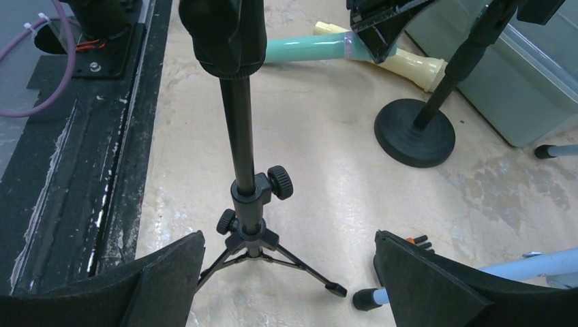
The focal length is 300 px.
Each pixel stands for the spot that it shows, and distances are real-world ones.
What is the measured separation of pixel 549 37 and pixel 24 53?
0.682 meters

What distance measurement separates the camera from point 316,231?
1.083ft

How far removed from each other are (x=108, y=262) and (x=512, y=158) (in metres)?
0.516

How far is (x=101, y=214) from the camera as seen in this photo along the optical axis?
0.319m

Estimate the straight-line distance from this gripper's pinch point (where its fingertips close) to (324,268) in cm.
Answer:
18.2

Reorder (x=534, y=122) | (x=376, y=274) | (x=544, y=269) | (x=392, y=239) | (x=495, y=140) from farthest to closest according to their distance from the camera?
1. (x=495, y=140)
2. (x=534, y=122)
3. (x=376, y=274)
4. (x=544, y=269)
5. (x=392, y=239)

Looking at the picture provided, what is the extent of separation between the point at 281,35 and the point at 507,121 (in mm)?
365

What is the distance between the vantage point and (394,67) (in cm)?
45.0

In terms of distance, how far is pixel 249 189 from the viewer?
6.45 inches

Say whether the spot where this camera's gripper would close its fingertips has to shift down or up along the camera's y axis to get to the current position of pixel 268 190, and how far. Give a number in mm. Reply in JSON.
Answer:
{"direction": "up", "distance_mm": 22}

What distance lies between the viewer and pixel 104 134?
0.369 meters

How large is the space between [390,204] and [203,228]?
0.218 m

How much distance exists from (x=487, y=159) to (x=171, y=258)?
429mm

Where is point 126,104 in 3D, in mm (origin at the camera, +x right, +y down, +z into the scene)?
(-227, -85, 398)

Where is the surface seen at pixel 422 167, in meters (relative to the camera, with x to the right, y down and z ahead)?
(0.167, 0.001, 0.384)

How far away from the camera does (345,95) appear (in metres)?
0.440

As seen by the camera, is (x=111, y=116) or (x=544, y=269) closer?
(x=544, y=269)

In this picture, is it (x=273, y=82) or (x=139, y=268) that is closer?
(x=139, y=268)

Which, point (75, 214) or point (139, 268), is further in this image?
point (75, 214)

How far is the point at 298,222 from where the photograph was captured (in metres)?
0.334

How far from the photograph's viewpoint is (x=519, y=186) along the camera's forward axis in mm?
383

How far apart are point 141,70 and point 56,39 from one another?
0.464ft

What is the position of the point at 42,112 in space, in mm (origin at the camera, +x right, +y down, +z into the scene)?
(-320, -69, 371)

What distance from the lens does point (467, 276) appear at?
82mm

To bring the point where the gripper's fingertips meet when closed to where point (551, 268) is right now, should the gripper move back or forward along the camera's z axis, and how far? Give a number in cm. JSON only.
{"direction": "forward", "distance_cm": 3.9}

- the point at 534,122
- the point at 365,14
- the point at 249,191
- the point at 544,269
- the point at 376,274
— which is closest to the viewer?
the point at 249,191

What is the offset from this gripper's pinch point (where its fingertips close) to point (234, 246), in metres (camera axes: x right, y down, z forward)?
(-0.044, 0.026, 0.085)
